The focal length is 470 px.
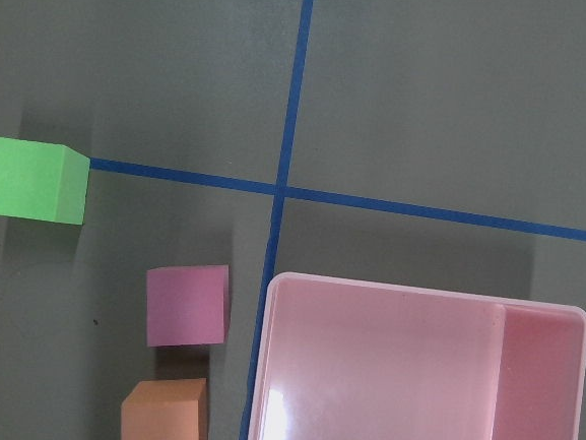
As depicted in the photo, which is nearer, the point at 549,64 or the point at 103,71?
the point at 103,71

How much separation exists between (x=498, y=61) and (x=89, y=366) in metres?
0.480

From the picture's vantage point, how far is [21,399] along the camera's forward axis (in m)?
0.415

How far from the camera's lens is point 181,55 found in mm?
437

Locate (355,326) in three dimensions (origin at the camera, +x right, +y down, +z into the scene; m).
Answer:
(0.059, 0.100, 0.438)

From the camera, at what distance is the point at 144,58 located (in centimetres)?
43.4

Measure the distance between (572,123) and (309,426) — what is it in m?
0.390

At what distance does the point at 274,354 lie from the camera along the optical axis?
0.432 meters

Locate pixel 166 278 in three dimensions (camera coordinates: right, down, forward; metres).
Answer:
(-0.100, 0.046, 0.368)

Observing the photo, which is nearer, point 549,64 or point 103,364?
point 103,364

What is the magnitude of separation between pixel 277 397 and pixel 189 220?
0.601 ft

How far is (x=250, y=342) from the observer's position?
43.1 centimetres

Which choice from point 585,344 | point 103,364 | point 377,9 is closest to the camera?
point 585,344

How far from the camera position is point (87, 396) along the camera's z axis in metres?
0.419

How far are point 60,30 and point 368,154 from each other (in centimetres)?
30.4

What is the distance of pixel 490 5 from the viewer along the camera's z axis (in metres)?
0.461

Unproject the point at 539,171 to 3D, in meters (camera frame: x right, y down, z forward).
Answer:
(0.242, -0.048, 0.458)

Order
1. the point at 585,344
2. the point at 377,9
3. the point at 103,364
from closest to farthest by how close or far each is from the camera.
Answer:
the point at 585,344 < the point at 103,364 < the point at 377,9

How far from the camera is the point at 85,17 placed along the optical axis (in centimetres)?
43.1

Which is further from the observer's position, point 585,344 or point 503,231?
point 503,231

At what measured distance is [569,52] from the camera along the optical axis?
465mm

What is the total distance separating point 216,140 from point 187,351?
0.640 ft

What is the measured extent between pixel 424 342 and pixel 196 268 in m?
0.225
